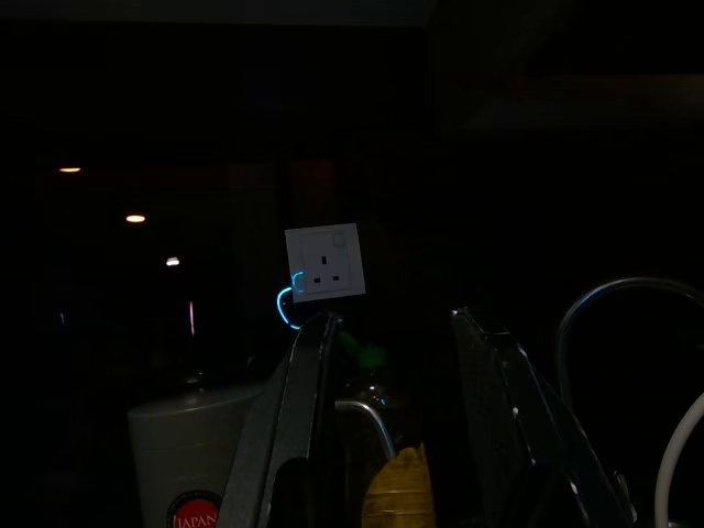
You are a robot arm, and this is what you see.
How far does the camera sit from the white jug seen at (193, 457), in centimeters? 34 centimeters from the camera.
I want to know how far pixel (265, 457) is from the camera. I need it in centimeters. It's about 7 centimeters away.
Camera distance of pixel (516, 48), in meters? Its depth is about 0.41 meters.
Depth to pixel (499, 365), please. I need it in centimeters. Roughly 8 centimeters.
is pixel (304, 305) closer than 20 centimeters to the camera nope
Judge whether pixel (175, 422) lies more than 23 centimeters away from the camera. yep
